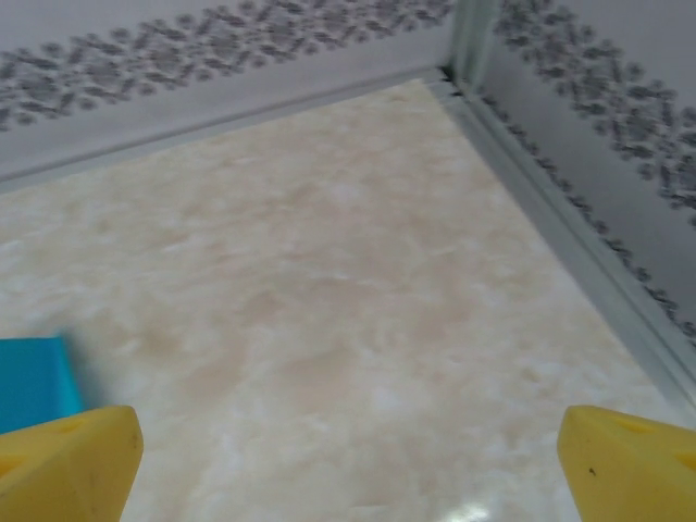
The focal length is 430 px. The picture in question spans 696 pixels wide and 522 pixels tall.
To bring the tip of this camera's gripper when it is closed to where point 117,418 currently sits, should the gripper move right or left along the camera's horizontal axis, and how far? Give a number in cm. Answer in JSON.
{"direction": "left", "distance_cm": 4.7}

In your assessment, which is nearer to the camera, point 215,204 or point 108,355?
point 108,355

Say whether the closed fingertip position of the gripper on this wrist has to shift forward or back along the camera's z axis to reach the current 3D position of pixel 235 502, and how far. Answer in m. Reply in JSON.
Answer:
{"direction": "forward", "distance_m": 0.180}

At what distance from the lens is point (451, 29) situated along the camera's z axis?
510mm

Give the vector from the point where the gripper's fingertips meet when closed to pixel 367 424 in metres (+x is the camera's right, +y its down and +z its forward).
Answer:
(0.012, 0.076, 0.206)

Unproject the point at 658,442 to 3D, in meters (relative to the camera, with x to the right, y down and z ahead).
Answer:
(0.052, 0.030, 0.072)

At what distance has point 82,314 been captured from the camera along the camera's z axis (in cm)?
34.2

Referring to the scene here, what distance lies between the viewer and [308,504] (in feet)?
0.896

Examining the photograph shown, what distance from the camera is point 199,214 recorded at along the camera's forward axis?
397 millimetres

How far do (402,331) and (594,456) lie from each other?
0.256 metres

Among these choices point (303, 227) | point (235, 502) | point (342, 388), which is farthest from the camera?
point (303, 227)

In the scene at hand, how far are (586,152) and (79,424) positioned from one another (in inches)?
18.16

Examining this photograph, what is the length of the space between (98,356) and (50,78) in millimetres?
271

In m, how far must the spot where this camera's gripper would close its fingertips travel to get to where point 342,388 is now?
0.226

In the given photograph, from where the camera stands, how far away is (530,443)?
29.3cm

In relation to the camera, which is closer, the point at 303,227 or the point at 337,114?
the point at 303,227

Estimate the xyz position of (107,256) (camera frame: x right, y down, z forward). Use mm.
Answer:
(-211, -8, 372)

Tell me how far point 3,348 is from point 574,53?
0.532 metres

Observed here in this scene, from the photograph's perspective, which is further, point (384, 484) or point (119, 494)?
point (384, 484)

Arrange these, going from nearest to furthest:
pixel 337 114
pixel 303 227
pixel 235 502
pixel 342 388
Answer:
pixel 235 502 → pixel 342 388 → pixel 303 227 → pixel 337 114

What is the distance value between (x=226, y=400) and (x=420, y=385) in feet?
0.462

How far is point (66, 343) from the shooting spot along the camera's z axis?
32.9 cm

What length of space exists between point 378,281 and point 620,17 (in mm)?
288

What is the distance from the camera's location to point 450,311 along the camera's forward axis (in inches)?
13.61

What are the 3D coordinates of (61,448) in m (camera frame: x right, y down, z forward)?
(-0.048, 0.031, 0.071)

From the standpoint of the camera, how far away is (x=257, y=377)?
31.6 cm

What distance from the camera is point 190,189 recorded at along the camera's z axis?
1.354ft
